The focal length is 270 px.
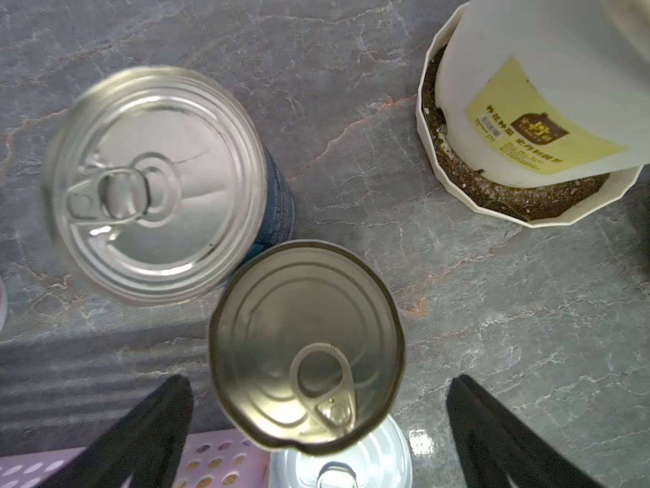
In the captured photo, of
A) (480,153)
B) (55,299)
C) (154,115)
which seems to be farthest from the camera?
(55,299)

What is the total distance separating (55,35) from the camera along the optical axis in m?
0.211

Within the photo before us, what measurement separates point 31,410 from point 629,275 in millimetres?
461

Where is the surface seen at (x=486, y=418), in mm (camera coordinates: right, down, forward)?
(45, 45, 78)

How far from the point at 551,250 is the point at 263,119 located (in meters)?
0.239

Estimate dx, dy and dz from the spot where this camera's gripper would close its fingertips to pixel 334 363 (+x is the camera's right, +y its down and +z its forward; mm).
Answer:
(6, -7, 7)

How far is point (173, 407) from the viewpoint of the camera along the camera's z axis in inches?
3.36

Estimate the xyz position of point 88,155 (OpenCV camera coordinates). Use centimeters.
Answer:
(-9.1, -3.2, 10.1)

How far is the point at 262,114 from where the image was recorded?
21.2 centimetres

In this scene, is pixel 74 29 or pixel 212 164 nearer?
pixel 212 164

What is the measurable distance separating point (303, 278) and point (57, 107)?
0.260 metres

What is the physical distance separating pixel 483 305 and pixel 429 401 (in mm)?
78

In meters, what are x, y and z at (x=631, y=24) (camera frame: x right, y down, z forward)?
(0.092, -0.062, 0.084)

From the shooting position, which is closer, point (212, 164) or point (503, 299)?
point (212, 164)

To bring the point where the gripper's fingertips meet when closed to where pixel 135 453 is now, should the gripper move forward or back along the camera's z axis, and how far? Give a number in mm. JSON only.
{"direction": "back", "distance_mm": 28}

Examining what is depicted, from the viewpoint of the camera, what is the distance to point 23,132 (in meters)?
0.209

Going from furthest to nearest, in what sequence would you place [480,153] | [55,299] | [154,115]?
[55,299], [480,153], [154,115]

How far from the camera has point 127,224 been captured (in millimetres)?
102

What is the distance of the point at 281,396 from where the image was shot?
0.343 feet

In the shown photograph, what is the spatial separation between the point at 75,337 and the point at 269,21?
0.276 m

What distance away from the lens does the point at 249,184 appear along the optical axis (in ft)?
0.332

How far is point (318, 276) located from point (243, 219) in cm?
3.4

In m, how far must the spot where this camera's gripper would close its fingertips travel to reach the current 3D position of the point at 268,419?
0.024

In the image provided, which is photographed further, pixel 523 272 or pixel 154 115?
pixel 523 272

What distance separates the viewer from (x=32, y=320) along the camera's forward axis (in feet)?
0.672

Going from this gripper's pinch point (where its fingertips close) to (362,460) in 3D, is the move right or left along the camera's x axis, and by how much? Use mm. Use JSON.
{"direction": "right", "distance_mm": 22}

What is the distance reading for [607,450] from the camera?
21.0 cm
